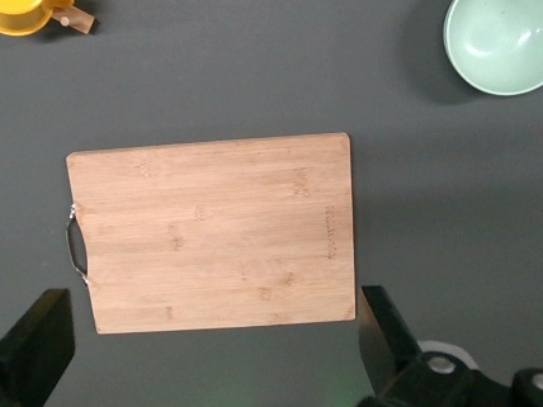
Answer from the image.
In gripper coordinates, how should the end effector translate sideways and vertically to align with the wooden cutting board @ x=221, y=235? Move 2.3 centimeters left and 9.8 centimeters down.
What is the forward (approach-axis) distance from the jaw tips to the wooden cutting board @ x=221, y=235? Still 42.1 centimeters.
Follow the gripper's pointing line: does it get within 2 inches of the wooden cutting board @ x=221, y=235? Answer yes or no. No.
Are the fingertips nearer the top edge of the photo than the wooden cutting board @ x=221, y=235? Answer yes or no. No.
